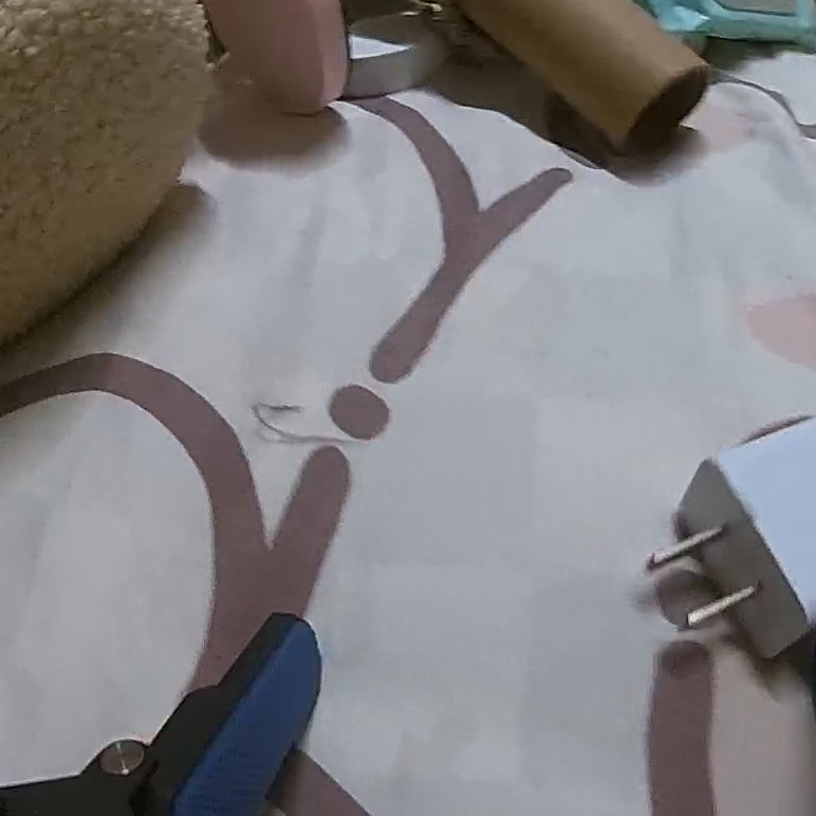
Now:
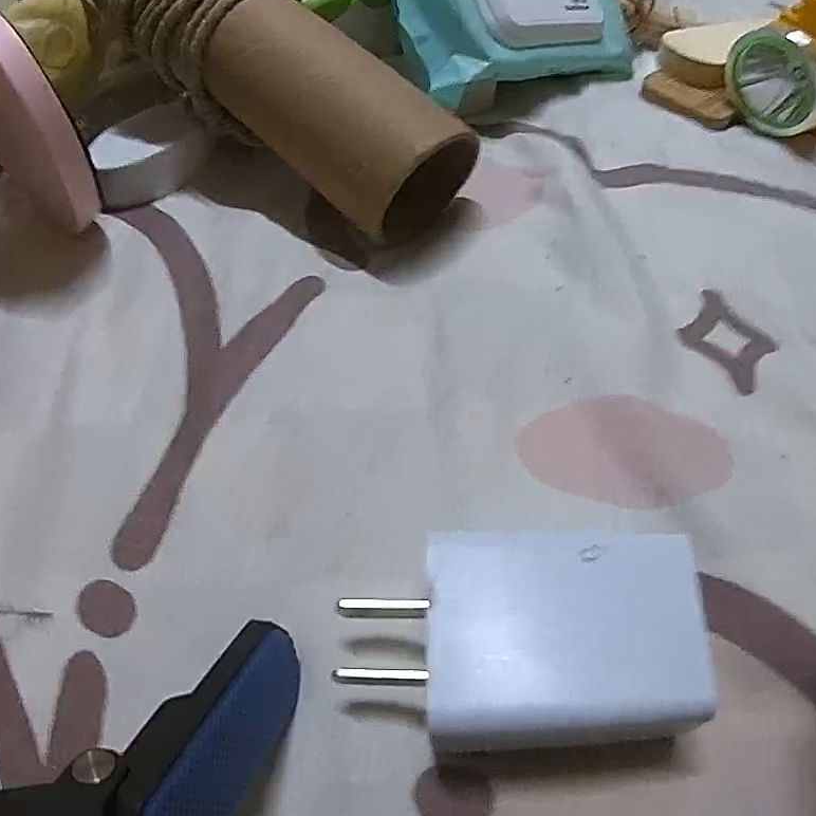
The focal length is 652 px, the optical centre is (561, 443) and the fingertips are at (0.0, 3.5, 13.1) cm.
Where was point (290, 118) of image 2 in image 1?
[541, 33]
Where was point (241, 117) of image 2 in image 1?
[488, 29]
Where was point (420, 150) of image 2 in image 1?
[669, 73]
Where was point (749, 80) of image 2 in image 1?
out of view
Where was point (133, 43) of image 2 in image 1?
out of view
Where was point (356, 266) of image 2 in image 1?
[598, 166]
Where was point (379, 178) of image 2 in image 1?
[629, 91]
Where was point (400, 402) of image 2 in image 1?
[647, 273]
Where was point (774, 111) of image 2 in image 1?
out of view
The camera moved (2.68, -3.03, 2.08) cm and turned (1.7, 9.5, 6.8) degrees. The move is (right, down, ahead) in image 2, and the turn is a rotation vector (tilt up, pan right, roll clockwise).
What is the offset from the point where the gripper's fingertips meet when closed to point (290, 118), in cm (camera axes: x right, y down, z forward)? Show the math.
In image 1: (541, 33)
Lens distortion: too large to triangulate
Depth ≈ 15.5 cm
Right of the camera ≈ -7.6 cm
Down from the camera ≈ -9.1 cm
From the fingertips = (right, down, depth) − fingertips = (-7.6, -9.1, 15.5) − (0.0, 3.5, 13.1) = (-7.6, -12.6, 2.4) cm
If I closed now, would that point be between the fingertips? no
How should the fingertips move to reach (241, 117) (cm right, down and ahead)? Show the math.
In image 1: (488, 29)
Lens distortion: too large to triangulate
Depth ≈ 16.3 cm
Right of the camera ≈ -9.8 cm
Down from the camera ≈ -9.9 cm
From the fingertips = (right, down, depth) − fingertips = (-9.8, -9.9, 16.3) − (0.0, 3.5, 13.1) = (-9.8, -13.4, 3.2) cm
If I closed now, would that point be between the fingertips? no
